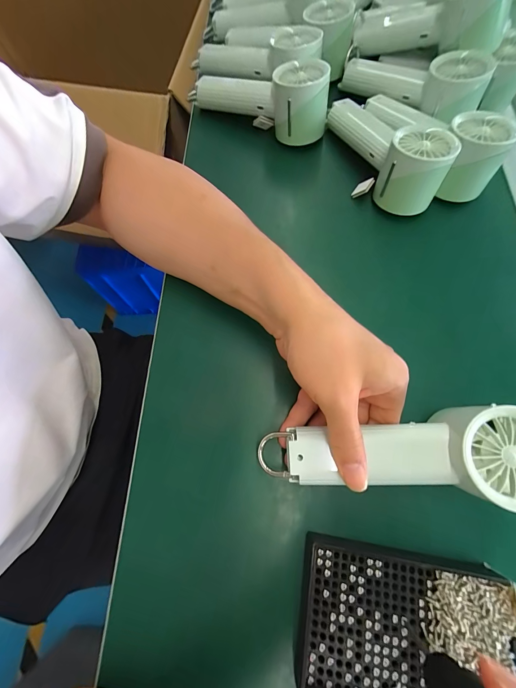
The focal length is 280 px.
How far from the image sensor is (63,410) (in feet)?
0.978

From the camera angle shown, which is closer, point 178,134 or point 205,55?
point 205,55

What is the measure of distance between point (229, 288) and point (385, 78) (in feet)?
1.176

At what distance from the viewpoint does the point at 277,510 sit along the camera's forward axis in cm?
22.7

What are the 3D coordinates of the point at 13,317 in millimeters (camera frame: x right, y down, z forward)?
(-221, -24, 251)

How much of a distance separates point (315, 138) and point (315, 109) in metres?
0.028

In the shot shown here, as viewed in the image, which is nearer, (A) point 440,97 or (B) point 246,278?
(B) point 246,278

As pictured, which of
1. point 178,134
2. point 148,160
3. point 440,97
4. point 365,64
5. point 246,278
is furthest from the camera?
point 178,134

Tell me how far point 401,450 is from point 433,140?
29.4 centimetres

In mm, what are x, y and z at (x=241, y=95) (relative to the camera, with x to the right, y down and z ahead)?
(-20, -310, 346)

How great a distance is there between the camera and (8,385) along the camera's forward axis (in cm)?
25.6

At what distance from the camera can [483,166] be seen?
0.280 m

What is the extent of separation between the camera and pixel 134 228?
0.259 metres

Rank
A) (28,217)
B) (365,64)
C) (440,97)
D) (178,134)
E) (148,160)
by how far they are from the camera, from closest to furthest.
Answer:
(28,217) < (148,160) < (440,97) < (365,64) < (178,134)

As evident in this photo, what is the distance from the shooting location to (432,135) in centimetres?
27.4

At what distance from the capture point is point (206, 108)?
383 mm

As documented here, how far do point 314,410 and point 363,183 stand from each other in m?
0.262

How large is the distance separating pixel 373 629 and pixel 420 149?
0.396 meters

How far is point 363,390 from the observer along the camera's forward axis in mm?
191

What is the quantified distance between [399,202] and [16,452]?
1.478 ft

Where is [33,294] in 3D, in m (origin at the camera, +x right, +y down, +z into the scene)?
(-0.208, -0.046, 0.257)

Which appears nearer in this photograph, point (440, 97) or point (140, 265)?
point (440, 97)

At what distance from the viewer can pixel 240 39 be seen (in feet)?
1.262
